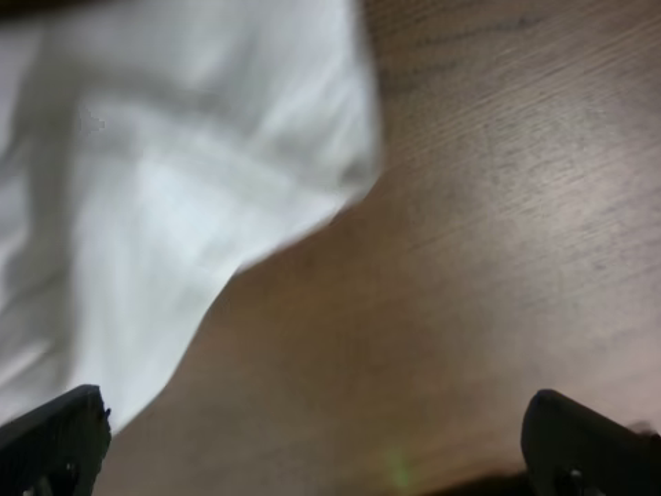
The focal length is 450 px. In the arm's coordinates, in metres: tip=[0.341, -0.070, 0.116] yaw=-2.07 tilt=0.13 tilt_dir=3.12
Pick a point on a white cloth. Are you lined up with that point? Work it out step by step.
White cloth: pixel (128, 139)
Going straight down, the gripper lands at: (300, 180)
Error right in the picture ≈ -0.071 m
Error up in the picture ≈ 0.019 m
Picture right, in the arm's axes = (cos(yaw), sin(yaw)) = (cos(-2.07), sin(-2.07)) = (-0.479, -0.878)
Picture up, in the arm's axes = (-sin(yaw), cos(yaw)) = (0.878, -0.479)
Move = error right × picture right + error up × picture up = -0.071 × (-0.479, -0.878) + 0.019 × (0.878, -0.479) = (0.051, 0.053) m
Goal = tip + move = (0.341, -0.070) + (0.051, 0.053) = (0.392, -0.017) m
Distance to move = √(0.051² + 0.053²) = 0.074 m
Lined up (within 0.02 m)? 0.074 ≥ 0.02, so no
